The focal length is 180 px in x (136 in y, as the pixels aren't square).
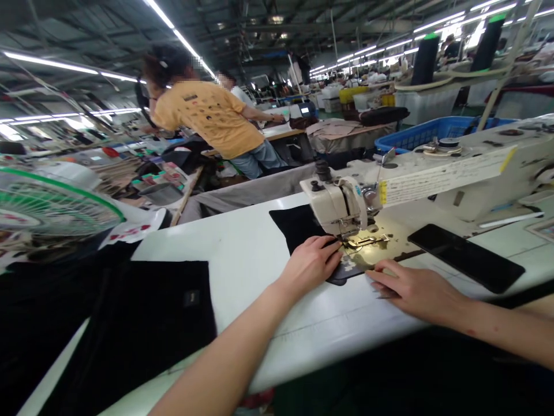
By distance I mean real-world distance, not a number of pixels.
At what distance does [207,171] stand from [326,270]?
1.678 meters

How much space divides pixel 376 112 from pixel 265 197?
1.239m

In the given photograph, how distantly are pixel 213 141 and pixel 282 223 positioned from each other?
4.167 feet

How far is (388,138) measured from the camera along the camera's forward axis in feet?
3.044

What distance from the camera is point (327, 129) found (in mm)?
1298

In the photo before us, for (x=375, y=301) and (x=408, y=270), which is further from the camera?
(x=375, y=301)

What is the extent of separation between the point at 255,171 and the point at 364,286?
1.608 m

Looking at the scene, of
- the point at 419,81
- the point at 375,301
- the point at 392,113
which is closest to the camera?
the point at 375,301

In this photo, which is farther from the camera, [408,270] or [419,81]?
[419,81]

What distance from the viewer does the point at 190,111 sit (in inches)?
49.94

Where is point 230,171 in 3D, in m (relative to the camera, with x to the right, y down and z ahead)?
(-0.377, -0.422, 1.740)

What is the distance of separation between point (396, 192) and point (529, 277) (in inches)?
11.33

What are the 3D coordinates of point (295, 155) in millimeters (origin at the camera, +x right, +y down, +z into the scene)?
(228, -798, 2079)

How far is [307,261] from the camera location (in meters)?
0.306

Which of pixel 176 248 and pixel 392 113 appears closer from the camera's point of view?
pixel 176 248

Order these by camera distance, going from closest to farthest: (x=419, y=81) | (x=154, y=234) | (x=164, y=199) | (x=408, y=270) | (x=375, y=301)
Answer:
1. (x=408, y=270)
2. (x=375, y=301)
3. (x=419, y=81)
4. (x=154, y=234)
5. (x=164, y=199)

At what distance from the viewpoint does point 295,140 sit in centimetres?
183.5

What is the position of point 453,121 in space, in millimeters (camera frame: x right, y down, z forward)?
(1166, -775, 926)

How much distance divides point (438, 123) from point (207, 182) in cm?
181.3

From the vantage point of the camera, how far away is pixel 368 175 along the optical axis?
0.727ft

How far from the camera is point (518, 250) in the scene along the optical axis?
219 millimetres

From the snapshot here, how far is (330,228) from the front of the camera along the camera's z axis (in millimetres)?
283

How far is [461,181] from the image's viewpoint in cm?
20.9
